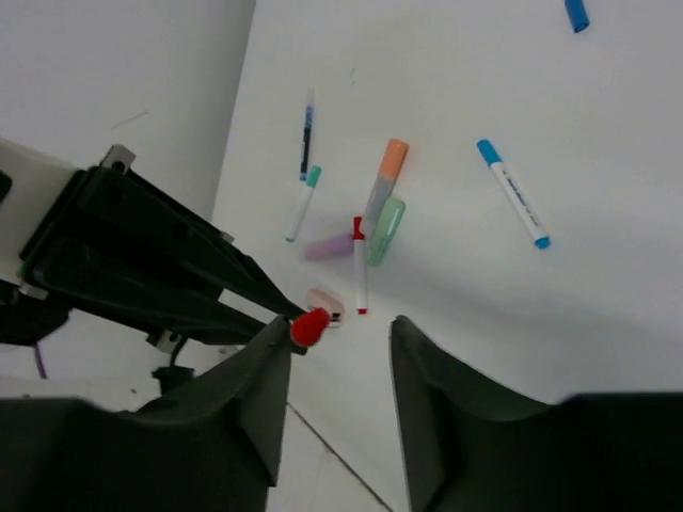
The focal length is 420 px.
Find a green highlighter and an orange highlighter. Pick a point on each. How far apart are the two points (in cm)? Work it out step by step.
Green highlighter: at (395, 207), depth ≈ 48.1 cm
Orange highlighter: at (397, 148), depth ≈ 47.9 cm
Gap in the image plane ≈ 6.7 cm
Depth gap = 48.1 - 47.9 = 0.2 cm
Total distance = √(gap in the image plane² + depth gap²) = √(6.7² + 0.2²) = 6.7 cm
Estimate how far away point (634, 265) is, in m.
0.31
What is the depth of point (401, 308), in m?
0.48
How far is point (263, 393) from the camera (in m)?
0.09
